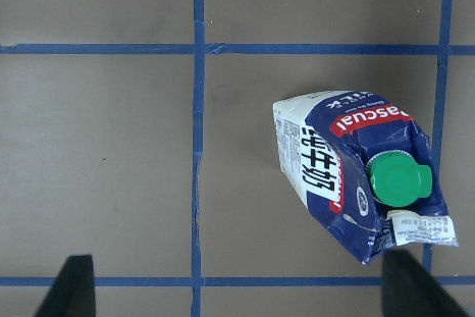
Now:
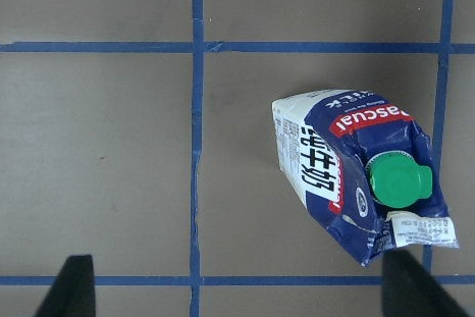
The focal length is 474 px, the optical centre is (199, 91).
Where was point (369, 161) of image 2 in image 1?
[369, 161]
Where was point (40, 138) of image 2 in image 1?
[42, 139]
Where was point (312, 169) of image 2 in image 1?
[313, 169]
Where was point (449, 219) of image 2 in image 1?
[448, 218]
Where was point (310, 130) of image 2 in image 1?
[311, 131]
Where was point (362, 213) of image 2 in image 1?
[362, 212]
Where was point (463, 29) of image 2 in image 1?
[462, 30]
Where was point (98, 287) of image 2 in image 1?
[99, 288]
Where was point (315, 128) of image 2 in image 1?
[316, 129]
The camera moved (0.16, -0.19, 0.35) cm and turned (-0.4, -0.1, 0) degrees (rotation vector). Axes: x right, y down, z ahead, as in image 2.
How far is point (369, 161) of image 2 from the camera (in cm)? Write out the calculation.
Same point in image 1: (369, 161)
Lens distortion: small
Corrected for the turn = (369, 161) rotated by (0.4, 0.1, 0) degrees = (370, 158)
Disparity in y = 158 - 161 = -3 px, too small to triangulate
Depth by eye ≈ 28.5 cm
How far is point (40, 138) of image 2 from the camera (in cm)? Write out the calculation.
Same point in image 1: (42, 139)
Lens distortion: small
Corrected for the turn = (42, 139) rotated by (0.4, 0.1, 0) degrees = (43, 136)
Disparity in x = 43 - 40 = 3 px, too small to triangulate
Depth by eye ≈ 46.5 cm
